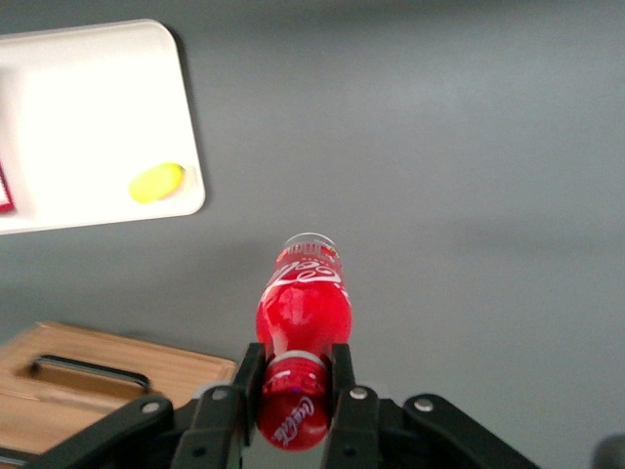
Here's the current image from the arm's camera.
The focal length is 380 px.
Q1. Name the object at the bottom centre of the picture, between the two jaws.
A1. a red Coca-Cola bottle

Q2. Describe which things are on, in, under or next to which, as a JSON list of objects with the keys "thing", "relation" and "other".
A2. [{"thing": "yellow rounded object", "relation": "on", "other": "white tray"}, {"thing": "red object", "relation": "on", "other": "white tray"}, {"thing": "red bottle", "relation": "in", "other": "black gripper"}, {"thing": "wooden item with black handles", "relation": "next to", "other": "black gripper"}]

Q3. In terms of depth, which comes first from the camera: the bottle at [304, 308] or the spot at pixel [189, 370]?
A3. bottle at [304, 308]

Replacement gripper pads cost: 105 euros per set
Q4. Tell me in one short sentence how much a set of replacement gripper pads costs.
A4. A set of replacement gripper pads costs 105 euros.

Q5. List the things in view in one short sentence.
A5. There is a white tray with a yellow rounded object and part of a red object on it, a red Coca-Cola bottle, a wooden item with black handles, and a black gripper on a grey surface.

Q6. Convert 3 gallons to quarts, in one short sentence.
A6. 3 gallons is 12 quarts.

